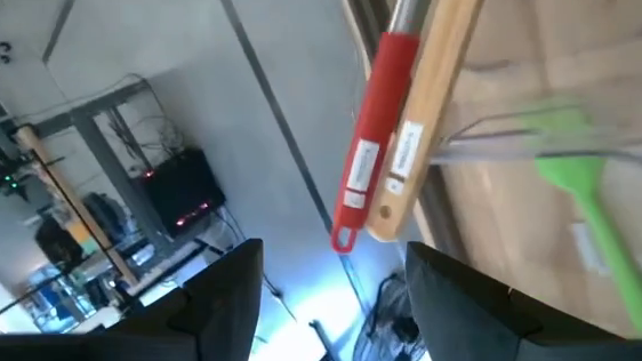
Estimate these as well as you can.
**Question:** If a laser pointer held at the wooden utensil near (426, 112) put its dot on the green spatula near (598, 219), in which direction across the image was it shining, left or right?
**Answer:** right

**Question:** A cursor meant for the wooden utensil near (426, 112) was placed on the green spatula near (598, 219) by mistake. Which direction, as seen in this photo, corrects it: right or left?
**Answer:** left

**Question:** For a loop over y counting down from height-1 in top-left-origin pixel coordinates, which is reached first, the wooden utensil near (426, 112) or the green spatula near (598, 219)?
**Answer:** the green spatula

